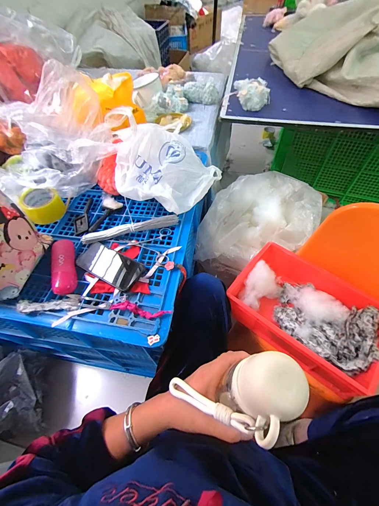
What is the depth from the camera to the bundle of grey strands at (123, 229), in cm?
63.0
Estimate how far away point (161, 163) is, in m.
0.58
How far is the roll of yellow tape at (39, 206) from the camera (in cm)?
66.9
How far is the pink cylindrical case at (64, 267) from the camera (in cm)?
56.4
